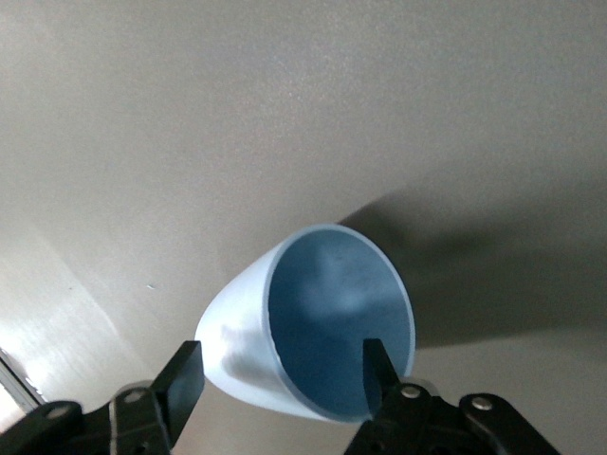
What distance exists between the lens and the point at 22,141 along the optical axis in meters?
0.331

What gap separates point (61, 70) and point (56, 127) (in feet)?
0.182

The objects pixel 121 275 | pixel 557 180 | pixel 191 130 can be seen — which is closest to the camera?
pixel 557 180

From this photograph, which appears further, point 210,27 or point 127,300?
point 127,300

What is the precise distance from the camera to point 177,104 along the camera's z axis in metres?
0.204

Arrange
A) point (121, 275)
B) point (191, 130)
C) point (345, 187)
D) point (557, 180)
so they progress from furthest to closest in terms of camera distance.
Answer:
point (121, 275), point (191, 130), point (345, 187), point (557, 180)

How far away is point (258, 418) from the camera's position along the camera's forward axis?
32.7 centimetres

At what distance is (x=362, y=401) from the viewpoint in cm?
14.4

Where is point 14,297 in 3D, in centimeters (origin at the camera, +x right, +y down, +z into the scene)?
(-49.6, 11.2, 62.0)

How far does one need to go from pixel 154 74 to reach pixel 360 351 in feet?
0.599

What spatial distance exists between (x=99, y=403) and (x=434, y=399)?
711 mm

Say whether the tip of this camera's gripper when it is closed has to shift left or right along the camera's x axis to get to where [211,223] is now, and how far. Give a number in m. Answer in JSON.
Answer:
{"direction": "left", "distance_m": 0.051}

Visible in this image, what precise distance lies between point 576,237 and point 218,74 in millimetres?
167

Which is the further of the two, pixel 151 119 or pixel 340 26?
pixel 151 119

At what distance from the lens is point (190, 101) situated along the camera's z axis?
0.197 metres

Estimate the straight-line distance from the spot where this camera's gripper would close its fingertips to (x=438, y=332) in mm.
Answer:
77

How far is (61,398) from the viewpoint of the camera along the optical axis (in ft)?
2.708

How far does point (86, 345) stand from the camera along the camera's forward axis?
0.519m

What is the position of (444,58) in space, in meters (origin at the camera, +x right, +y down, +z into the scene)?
(0.047, -0.060, 0.125)

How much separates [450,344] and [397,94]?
0.120m

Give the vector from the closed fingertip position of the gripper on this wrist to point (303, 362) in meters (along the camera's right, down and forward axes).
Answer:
(0.009, 0.002, 0.015)

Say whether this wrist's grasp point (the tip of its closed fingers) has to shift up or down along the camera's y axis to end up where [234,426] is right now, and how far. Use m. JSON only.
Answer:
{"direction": "down", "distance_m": 0.131}

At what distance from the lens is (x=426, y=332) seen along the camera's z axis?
18.2 cm

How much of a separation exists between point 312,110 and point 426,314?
110 millimetres

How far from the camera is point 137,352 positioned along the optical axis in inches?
16.38

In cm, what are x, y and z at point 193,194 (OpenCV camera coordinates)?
(-7.1, -2.3, 23.2)

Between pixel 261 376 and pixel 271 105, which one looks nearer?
pixel 261 376
